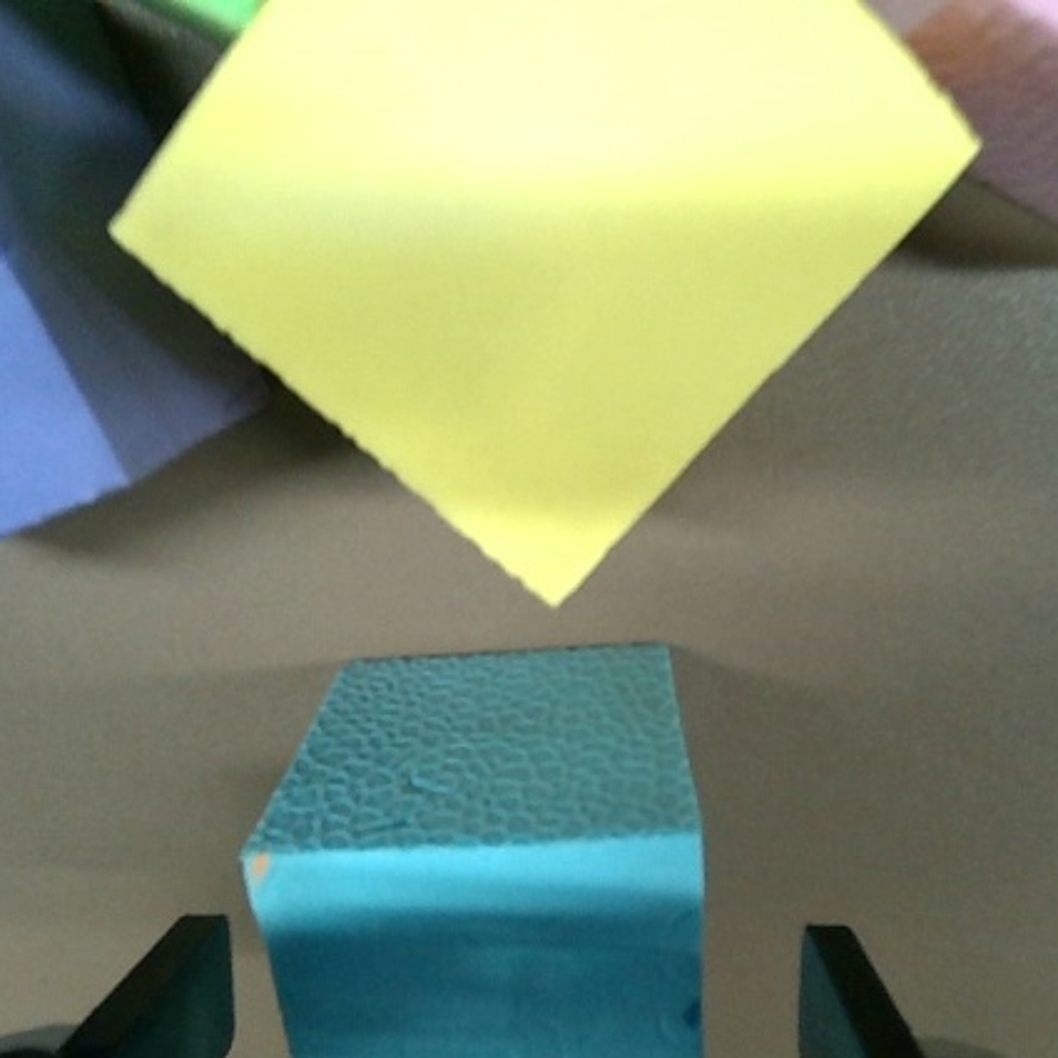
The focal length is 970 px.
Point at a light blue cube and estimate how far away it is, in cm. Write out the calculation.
Pixel: (484, 947)
Endpoints: (256, 925), (704, 913)
Size in the image = sqrt((704 - 256)**2 + (925 - 913)**2) = 448 px
Physical size ~ 5.8 cm
Depth = focal length * physical size / size in the image = 970 * 5.8 / 448 = 12.6 cm
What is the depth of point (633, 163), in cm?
9.3
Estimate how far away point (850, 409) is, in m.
0.160
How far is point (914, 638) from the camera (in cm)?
17.5
